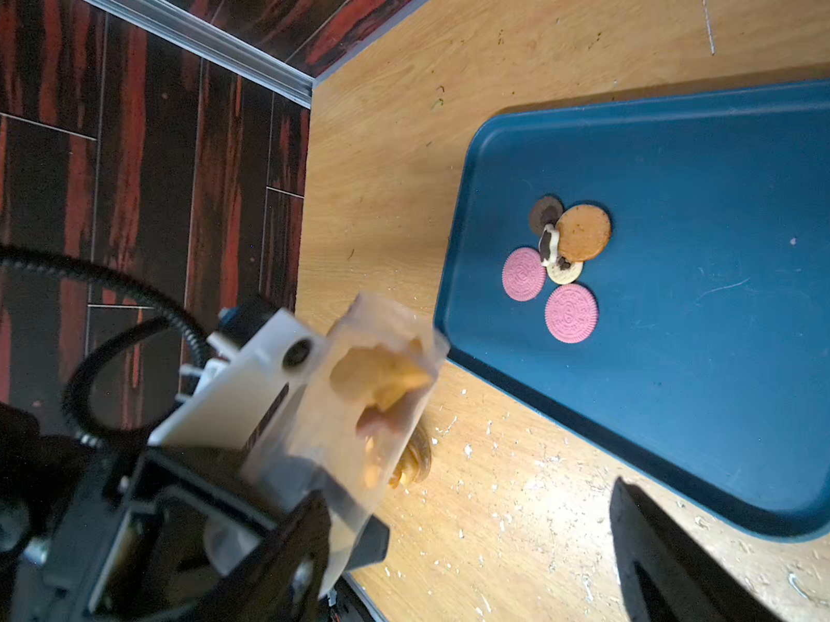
Q: fingertips to the blue tray at pixel column 770, row 350, forward component along the gripper's pointing direction only (meters)?
A: 0.100 metres.
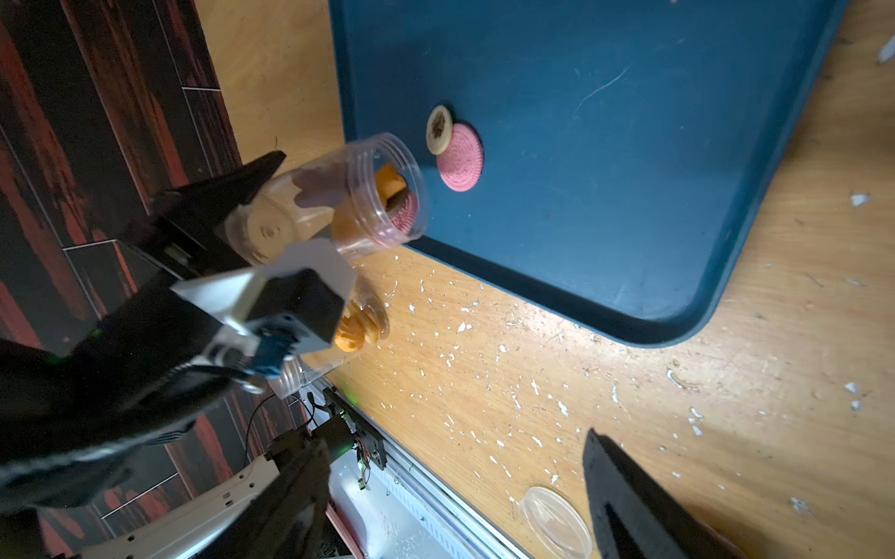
Q: fingertips to the blue tray at pixel column 629, row 194, forward component along the gripper's pointing direction only (meters)?
A: 0.099 metres.
